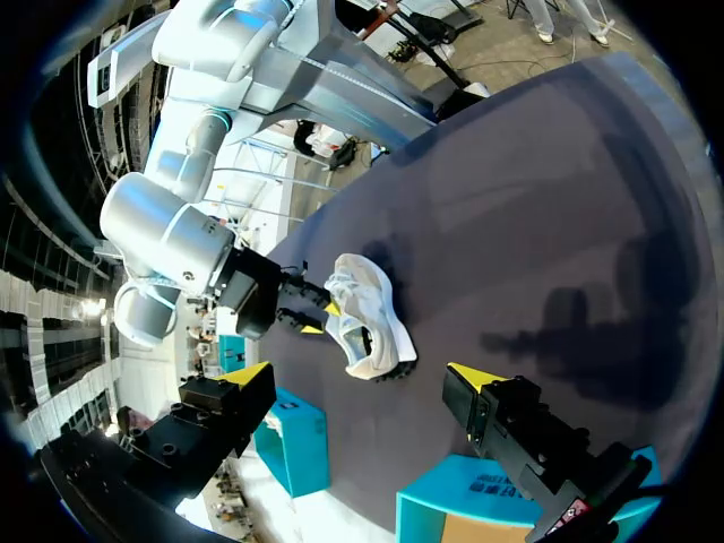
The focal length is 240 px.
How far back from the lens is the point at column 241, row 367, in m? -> approx. 1.5 m
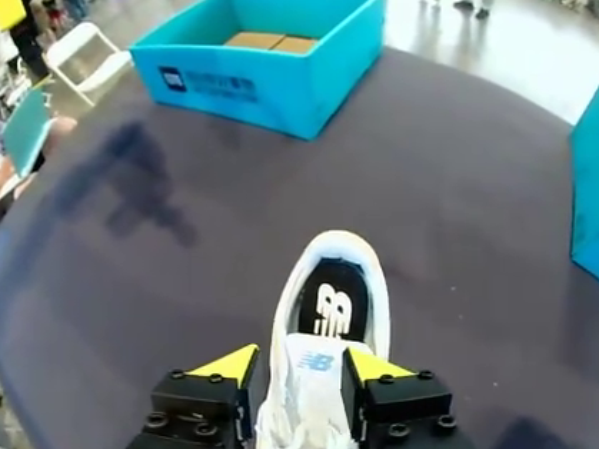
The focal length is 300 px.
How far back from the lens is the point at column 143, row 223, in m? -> approx. 0.4 m
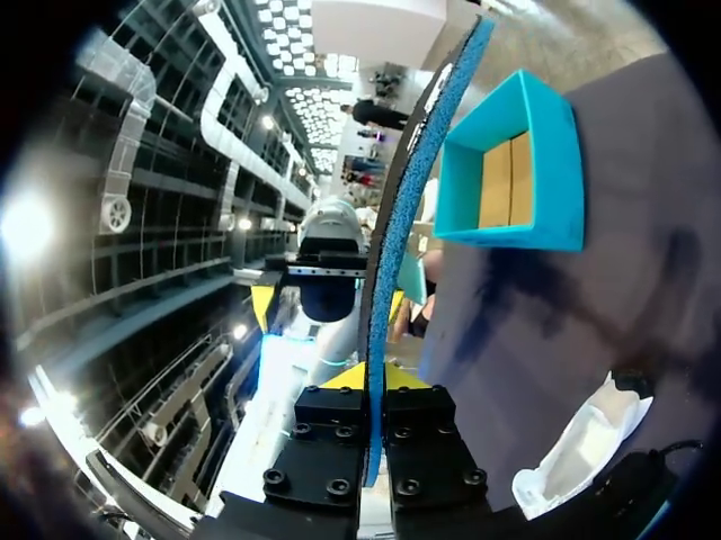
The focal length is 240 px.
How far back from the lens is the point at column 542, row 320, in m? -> approx. 0.4 m
